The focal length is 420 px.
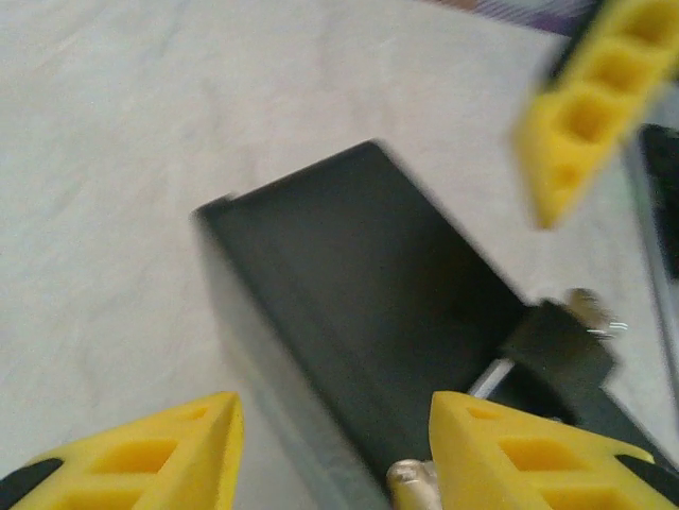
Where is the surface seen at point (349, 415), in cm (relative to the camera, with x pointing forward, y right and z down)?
(12.4, 0.5, 4.8)

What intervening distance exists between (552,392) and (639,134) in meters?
0.487

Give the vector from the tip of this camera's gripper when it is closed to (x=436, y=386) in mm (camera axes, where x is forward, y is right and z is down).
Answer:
(39, 32, 6)

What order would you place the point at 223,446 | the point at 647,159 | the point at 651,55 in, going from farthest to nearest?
the point at 647,159, the point at 651,55, the point at 223,446

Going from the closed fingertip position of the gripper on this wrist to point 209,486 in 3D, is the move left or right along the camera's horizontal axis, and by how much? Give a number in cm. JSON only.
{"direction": "left", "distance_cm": 2.2}

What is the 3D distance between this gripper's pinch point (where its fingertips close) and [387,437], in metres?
0.038

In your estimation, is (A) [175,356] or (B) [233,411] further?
(A) [175,356]

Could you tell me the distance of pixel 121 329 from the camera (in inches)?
11.75

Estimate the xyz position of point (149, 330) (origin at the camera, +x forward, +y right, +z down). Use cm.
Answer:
(30.1, -13.4, 5.4)

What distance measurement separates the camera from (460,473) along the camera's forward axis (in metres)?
0.073

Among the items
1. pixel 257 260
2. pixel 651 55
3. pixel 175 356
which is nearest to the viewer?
pixel 651 55

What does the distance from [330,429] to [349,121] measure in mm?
354

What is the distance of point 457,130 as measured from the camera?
1.452 ft

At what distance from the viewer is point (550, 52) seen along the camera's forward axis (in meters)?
0.533

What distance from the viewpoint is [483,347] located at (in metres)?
0.140

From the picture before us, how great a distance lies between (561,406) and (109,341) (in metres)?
0.284

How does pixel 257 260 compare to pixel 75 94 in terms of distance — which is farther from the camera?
pixel 75 94

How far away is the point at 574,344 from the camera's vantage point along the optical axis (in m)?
0.137

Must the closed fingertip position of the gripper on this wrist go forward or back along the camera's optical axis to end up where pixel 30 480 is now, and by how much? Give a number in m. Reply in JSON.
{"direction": "back", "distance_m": 0.035}

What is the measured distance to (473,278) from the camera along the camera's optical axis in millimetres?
152

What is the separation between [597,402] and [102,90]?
458 millimetres

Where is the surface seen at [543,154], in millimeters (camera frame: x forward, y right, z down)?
(111, 56, -27)

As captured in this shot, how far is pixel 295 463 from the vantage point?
27.1cm

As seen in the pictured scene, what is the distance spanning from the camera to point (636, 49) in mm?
100

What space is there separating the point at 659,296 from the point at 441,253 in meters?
0.344

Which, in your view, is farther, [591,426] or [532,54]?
[532,54]

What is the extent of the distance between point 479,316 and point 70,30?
506mm
